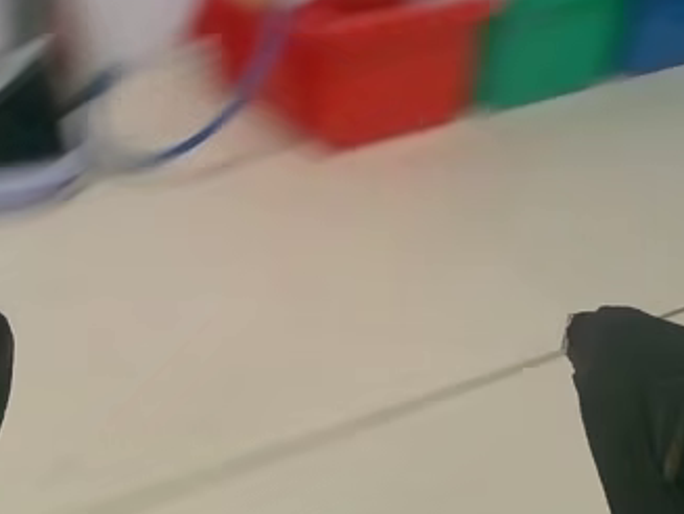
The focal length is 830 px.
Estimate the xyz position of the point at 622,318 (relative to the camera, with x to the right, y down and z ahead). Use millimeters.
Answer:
(30, 7, 95)

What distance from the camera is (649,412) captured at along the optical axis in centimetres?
8.3

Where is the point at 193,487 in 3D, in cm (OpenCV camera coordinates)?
(-4.8, 7.4, 25.8)

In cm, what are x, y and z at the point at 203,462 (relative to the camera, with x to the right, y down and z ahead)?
(-4.6, 6.9, 26.8)

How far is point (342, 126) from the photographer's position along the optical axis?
495 millimetres

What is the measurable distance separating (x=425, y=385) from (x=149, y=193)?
0.211 metres

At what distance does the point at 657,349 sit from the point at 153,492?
0.668 feet

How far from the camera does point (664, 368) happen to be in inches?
3.22

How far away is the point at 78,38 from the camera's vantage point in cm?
57.5

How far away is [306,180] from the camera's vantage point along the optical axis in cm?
47.0

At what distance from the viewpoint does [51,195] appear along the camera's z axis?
425 millimetres

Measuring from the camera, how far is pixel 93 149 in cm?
49.2

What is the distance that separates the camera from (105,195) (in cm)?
44.2

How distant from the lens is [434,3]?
0.496m
